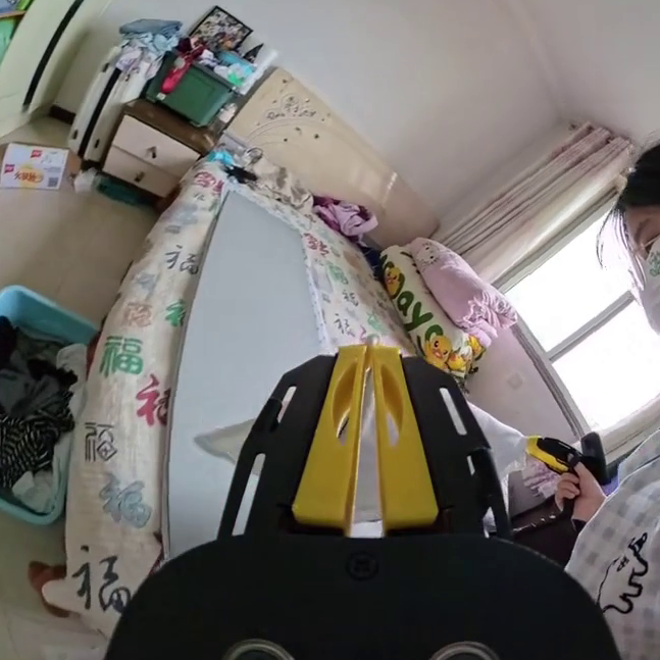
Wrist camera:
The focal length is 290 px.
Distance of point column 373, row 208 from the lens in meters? 2.38 m
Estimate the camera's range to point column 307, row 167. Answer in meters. 1.97 m
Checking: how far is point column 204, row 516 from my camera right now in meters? 0.38 m
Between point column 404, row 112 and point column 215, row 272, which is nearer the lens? point column 215, row 272
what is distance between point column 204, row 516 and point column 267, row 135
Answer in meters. 2.13 m
